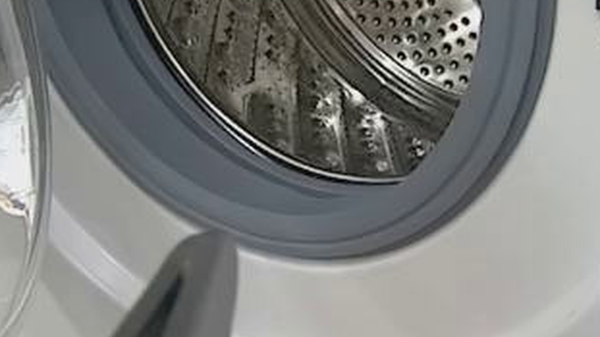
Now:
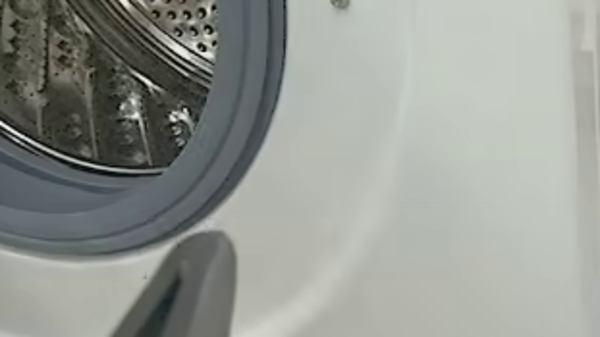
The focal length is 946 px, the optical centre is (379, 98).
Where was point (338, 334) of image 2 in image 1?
out of view
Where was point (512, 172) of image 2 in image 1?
out of view
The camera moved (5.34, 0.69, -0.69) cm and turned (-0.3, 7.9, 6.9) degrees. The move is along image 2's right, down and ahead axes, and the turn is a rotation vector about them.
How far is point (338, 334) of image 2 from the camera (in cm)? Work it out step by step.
Match in image 1: out of view, so can't triangulate
Depth by eye ≈ 44.7 cm
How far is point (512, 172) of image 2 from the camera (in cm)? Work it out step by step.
Match in image 1: out of view, so can't triangulate
Depth by eye ≈ 37.7 cm
